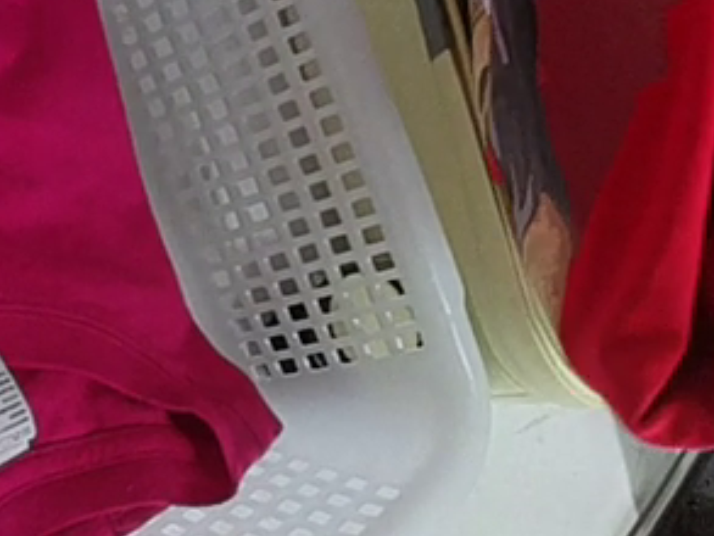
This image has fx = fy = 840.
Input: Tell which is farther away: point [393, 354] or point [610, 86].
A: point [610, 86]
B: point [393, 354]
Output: B
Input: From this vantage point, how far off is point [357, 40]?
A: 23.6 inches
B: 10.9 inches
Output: B
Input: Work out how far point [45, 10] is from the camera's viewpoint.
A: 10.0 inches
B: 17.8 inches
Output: A
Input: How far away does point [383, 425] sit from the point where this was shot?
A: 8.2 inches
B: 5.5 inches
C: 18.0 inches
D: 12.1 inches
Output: D
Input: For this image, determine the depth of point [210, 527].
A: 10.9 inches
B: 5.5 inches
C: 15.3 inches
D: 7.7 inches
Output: A
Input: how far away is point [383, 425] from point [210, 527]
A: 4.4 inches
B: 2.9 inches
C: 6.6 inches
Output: B
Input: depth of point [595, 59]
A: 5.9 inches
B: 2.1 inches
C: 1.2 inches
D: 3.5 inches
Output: A
